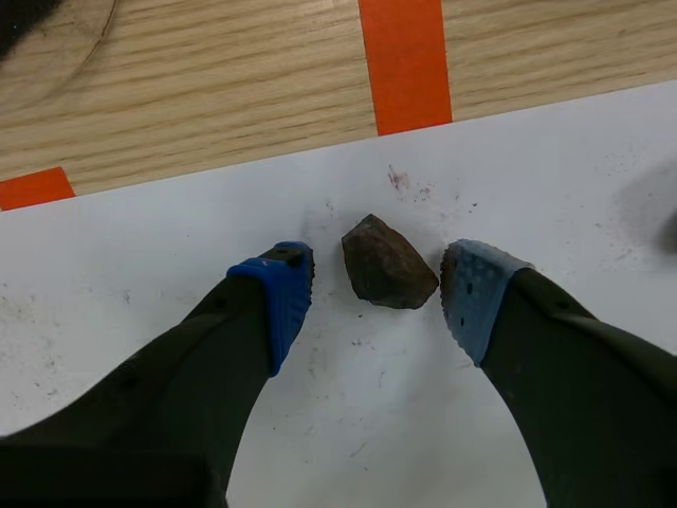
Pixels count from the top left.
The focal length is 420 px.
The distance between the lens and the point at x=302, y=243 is 115 millimeters.
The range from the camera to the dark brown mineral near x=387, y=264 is 103 millimeters.
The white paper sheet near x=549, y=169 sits 113 millimeters from the camera.
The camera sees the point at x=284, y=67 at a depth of 102 millimeters.
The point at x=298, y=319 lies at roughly 126 millimeters from the camera.
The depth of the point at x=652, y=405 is 65 millimeters.
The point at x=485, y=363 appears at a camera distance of 118 millimeters.
